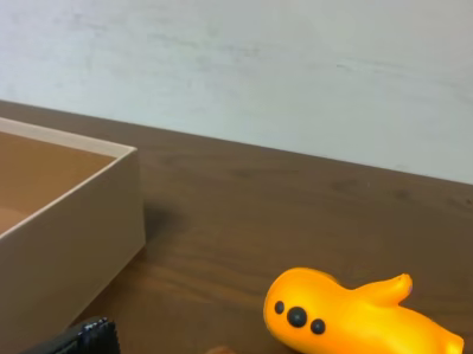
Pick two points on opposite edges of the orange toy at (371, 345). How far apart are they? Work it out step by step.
Actual size ≈ 11.5 cm
Edges: (289, 345), (462, 345)
Size in pixels = 462 - 289 = 173 px
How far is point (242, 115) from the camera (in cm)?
60.4
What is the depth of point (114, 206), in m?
0.312
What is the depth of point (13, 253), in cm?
22.2
